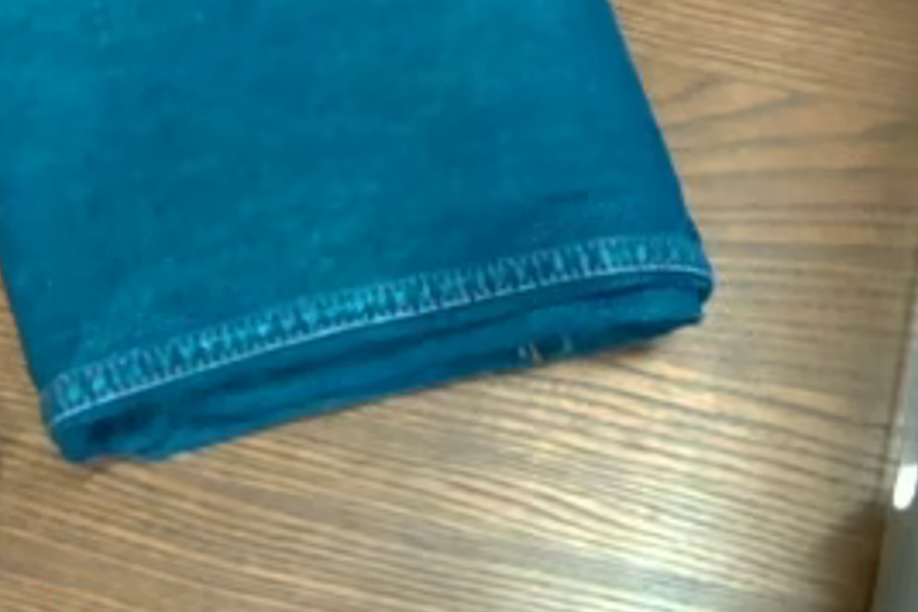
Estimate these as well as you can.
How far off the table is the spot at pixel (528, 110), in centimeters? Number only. 6.0
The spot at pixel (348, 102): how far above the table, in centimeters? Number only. 5.9
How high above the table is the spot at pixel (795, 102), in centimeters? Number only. 0.0
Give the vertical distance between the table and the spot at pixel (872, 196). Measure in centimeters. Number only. 0.0
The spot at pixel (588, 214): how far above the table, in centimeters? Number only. 5.9
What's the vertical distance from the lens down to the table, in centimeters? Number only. 37.6
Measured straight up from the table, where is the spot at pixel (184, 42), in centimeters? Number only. 5.5
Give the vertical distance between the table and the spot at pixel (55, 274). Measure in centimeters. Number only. 5.4
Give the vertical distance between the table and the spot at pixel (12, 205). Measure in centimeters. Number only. 4.9
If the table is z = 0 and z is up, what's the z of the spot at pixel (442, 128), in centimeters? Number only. 6.0
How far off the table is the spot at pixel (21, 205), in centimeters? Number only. 5.0
